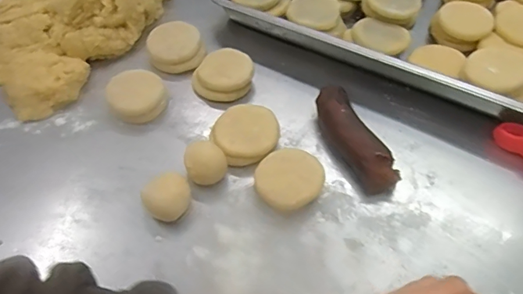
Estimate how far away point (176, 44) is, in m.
0.525
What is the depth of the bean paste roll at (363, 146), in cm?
45.1
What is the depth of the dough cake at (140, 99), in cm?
48.6
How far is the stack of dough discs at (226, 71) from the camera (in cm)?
50.9
